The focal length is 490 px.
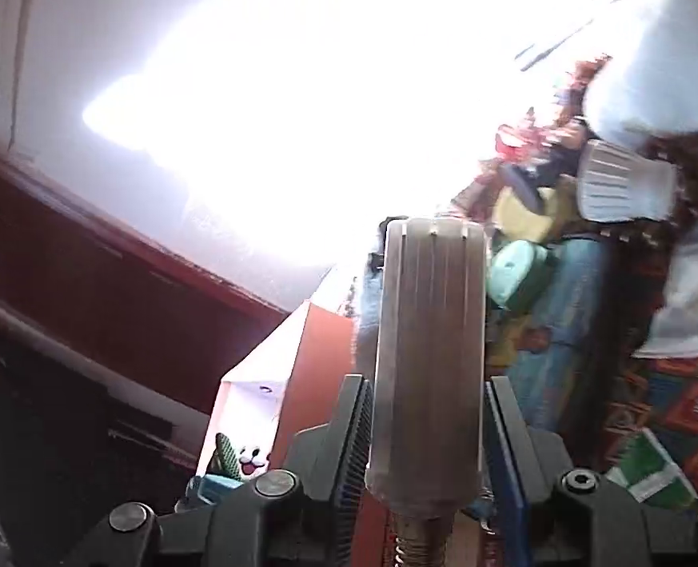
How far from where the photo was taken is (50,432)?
1763 mm

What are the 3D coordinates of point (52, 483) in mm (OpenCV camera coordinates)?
(-1276, 839, 1671)

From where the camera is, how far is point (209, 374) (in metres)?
1.482

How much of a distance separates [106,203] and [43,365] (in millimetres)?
1088

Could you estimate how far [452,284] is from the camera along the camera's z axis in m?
0.111

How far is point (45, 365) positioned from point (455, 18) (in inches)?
73.56

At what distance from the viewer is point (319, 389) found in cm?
43.4

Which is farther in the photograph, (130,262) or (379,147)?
(130,262)

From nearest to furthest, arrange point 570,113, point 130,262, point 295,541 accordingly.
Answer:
point 295,541, point 570,113, point 130,262

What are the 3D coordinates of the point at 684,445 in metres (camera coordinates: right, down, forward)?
(0.175, 0.091, 0.206)

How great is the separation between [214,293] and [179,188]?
0.301m

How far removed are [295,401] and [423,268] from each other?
329 millimetres

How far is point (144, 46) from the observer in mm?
685

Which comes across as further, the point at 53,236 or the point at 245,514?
the point at 53,236

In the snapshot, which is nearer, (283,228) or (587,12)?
(587,12)

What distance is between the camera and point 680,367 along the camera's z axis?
0.231m

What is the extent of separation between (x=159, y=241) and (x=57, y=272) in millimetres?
431

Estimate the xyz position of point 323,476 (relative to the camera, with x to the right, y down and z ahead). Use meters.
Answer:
(-0.005, 0.035, 0.086)

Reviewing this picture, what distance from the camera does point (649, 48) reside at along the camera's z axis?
0.792 ft

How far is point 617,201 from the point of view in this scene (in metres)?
0.276

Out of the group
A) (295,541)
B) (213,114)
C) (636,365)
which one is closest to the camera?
(295,541)

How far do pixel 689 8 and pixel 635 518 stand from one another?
0.295 meters

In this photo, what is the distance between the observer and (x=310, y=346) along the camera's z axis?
453 millimetres
